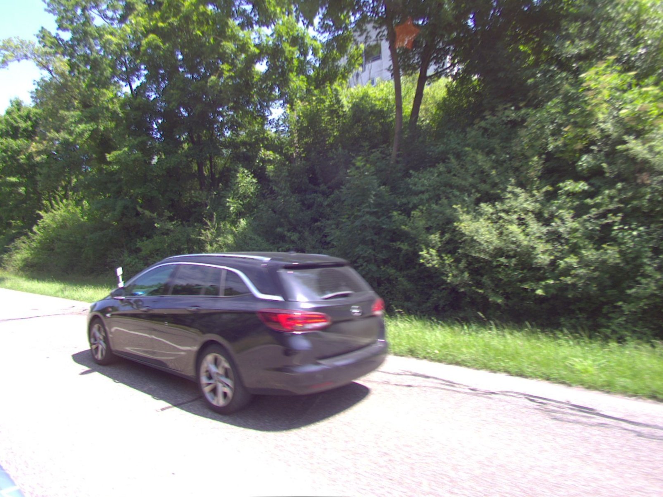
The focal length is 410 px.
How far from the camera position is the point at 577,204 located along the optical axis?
7.62m

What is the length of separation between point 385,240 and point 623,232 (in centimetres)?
473

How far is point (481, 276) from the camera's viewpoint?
8739 millimetres

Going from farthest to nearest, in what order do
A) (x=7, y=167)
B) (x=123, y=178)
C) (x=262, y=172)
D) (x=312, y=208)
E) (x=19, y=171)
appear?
(x=19, y=171) → (x=7, y=167) → (x=123, y=178) → (x=262, y=172) → (x=312, y=208)

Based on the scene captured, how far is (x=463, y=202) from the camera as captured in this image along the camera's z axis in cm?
889

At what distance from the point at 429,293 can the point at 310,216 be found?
11.5m

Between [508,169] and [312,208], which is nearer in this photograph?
[508,169]

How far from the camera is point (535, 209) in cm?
769

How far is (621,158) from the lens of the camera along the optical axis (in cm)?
819

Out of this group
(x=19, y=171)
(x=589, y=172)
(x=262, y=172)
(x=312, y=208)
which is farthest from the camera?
(x=19, y=171)

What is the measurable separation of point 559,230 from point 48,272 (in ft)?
97.3

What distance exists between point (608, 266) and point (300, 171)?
10493 millimetres

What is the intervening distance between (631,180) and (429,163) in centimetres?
497

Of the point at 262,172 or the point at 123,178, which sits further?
the point at 123,178

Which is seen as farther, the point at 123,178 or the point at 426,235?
the point at 123,178

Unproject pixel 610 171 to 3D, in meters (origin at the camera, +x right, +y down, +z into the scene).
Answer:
(4.77, -1.29, 7.41)

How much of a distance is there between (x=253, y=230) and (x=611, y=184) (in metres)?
10.3

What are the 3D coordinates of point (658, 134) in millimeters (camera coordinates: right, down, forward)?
(5234, -1773, 6991)

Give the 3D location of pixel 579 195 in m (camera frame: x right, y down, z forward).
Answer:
(5.00, -1.05, 8.72)

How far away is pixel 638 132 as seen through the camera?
8.06m

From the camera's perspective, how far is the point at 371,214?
1090 cm

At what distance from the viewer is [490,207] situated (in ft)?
31.3

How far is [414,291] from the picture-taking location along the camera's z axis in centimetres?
284
